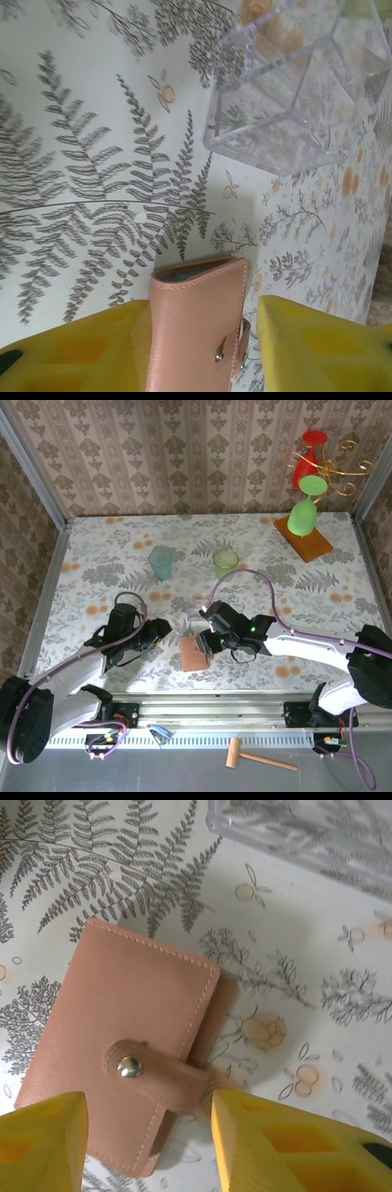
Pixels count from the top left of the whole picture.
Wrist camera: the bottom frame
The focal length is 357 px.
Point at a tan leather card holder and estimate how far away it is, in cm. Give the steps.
Location: (116, 1019)
Edge pixels: (89, 1154), (170, 948)
Span in the image = sqrt((170 - 89)^2 + (1154 - 948)^2) = 221 px
Physical span: about 10.2 cm
Depth = focal length * physical span / span in the image = 357 * 10.2 / 221 = 16.5 cm
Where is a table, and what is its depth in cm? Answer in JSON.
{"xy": [125, 864], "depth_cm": 19.0}
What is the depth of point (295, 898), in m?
0.162
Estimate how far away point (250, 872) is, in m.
0.169
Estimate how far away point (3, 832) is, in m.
0.217
